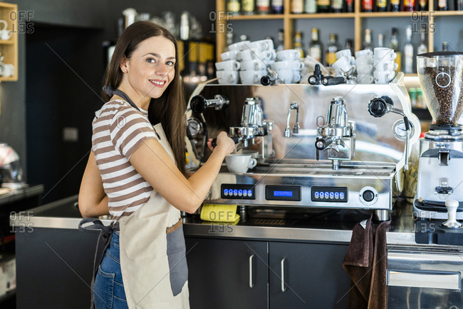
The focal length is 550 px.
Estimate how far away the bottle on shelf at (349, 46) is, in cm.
436.3
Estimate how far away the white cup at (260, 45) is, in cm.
237.9
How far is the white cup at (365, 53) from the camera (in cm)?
223.8
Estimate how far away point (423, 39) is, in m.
4.19
